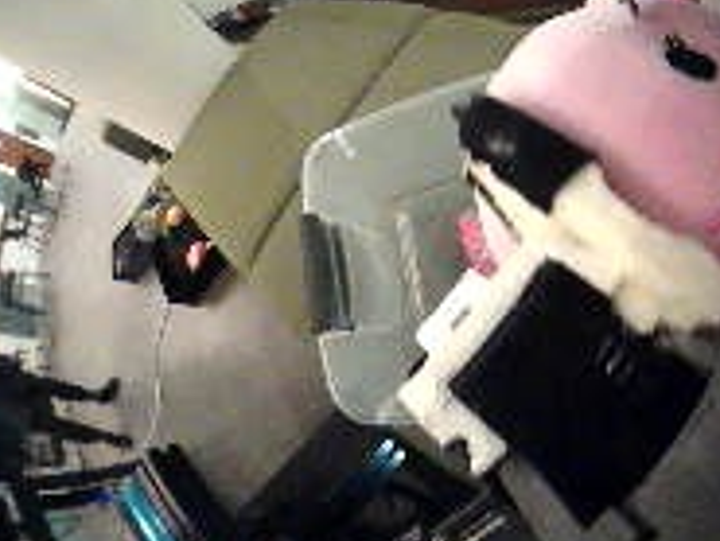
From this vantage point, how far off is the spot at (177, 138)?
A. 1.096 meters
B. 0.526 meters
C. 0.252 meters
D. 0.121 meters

A

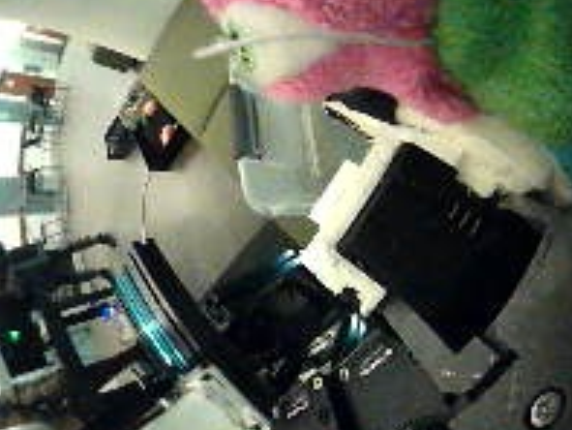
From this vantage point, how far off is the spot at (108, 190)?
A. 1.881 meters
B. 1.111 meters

A

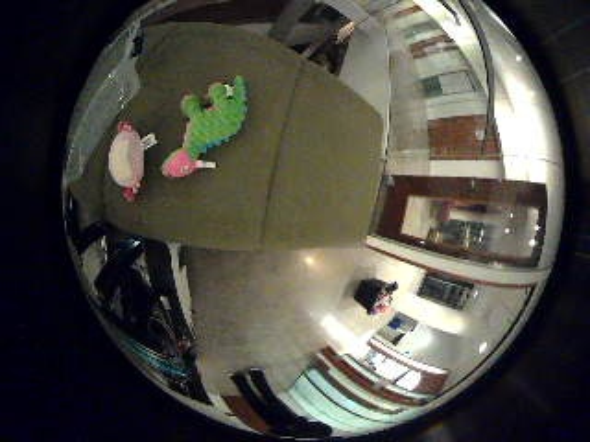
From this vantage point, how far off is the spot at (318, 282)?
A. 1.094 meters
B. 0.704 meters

A

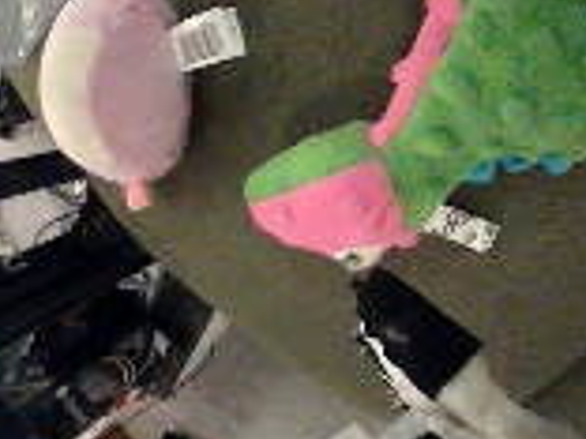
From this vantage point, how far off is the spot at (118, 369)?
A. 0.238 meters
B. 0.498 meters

B

